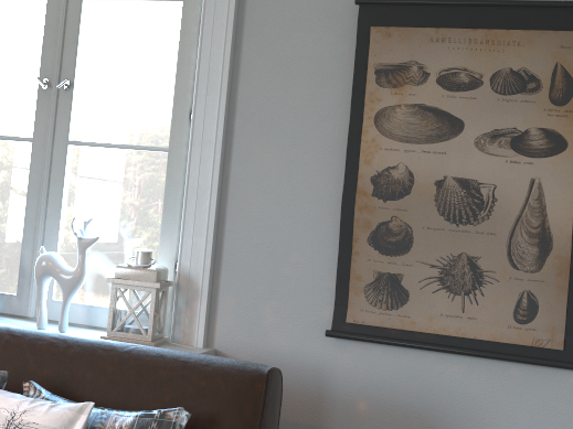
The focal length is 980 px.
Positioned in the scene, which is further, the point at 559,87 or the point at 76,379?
the point at 559,87

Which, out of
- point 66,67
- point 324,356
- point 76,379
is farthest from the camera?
point 66,67

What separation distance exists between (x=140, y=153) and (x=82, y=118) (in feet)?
0.92

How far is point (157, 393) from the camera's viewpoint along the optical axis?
9.22 ft

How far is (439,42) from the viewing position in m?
3.22

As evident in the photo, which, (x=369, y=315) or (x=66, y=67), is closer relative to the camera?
(x=369, y=315)

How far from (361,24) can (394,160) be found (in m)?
0.47

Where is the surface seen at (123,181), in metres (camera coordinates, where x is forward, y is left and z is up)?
(3.58, 0.60, 0.12)

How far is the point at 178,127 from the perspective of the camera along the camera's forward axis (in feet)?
11.6

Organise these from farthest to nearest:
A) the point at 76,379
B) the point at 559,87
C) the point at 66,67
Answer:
the point at 66,67, the point at 559,87, the point at 76,379

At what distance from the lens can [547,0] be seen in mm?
3136

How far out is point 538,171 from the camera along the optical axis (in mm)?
3132

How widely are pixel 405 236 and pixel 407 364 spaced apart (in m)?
0.42

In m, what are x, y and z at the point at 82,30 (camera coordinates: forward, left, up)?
(3.64, 0.77, 0.70)

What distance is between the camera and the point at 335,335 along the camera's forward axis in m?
3.28

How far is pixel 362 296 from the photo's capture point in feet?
10.7

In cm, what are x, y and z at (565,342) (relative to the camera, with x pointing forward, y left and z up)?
(310, -85, -39)

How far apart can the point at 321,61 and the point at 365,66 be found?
0.17 m

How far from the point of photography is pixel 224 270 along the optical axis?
3424 mm

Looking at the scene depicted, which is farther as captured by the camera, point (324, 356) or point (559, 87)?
point (324, 356)

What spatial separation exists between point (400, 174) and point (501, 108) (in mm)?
379

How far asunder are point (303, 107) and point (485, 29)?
0.65 m

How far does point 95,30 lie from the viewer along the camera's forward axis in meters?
3.63
